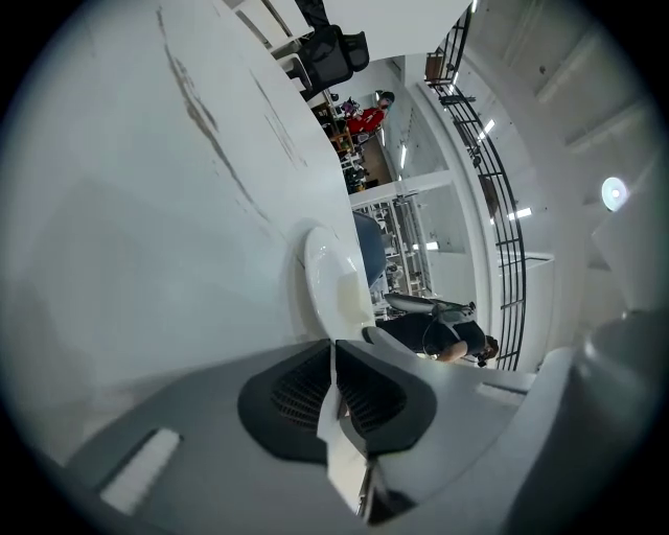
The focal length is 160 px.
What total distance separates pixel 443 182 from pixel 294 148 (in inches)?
124.33

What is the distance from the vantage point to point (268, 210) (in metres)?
0.103

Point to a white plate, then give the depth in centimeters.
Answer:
(332, 277), 18.0 centimeters

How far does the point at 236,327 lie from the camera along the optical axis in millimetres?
64

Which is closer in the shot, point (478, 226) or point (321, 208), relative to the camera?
point (321, 208)

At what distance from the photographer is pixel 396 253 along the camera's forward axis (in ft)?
9.847

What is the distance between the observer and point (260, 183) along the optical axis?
0.100 meters

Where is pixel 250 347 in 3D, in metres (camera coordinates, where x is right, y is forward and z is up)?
(-0.041, 0.068, -0.041)

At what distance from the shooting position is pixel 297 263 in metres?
0.127

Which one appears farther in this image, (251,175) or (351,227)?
(351,227)

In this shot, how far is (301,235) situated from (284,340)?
0.294 ft

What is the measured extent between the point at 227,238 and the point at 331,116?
145.6cm

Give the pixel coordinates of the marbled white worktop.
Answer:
(157, 230)

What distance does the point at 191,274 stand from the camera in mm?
50

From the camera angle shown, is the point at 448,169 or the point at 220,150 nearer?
the point at 220,150

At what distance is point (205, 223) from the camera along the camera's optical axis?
0.059m

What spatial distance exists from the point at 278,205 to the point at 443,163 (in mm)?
3554

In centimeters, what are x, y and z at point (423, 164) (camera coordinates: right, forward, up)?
(226.8, 328.2, 251.0)

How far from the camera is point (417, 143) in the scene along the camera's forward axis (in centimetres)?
316.4
